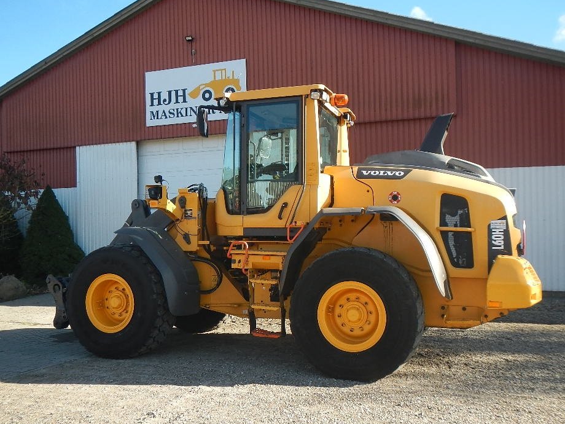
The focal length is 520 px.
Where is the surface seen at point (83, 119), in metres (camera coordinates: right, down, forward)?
(-5.42, -2.51, 14.40)

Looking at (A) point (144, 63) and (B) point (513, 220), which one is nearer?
(B) point (513, 220)

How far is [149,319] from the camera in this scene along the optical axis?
588 cm

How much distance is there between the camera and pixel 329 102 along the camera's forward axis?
242 inches

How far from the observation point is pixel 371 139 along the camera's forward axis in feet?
37.8

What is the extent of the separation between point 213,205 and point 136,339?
1.80m

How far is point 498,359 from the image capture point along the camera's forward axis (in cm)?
576

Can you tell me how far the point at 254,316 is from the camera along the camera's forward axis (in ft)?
19.4

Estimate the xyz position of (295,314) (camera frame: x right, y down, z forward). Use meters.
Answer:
(0.13, 1.03, 5.19)

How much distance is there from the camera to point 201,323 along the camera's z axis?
7424mm

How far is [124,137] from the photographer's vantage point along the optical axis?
45.3ft

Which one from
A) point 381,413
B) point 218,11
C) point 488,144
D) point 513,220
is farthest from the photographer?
point 218,11

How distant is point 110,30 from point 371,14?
710 centimetres

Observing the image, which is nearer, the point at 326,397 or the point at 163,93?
the point at 326,397

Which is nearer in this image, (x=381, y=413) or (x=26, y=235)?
(x=381, y=413)

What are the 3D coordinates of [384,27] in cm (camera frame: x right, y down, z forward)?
(221, -400, 1137)

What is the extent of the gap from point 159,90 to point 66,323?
320 inches

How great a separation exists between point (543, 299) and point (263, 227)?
7034 mm

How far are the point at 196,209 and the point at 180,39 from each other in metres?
8.38

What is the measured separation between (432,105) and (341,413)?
27.2 feet

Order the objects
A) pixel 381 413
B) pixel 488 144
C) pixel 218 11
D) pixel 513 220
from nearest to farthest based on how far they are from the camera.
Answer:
pixel 381 413 < pixel 513 220 < pixel 488 144 < pixel 218 11

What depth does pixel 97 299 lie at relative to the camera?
625 centimetres

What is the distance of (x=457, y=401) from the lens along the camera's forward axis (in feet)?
14.2
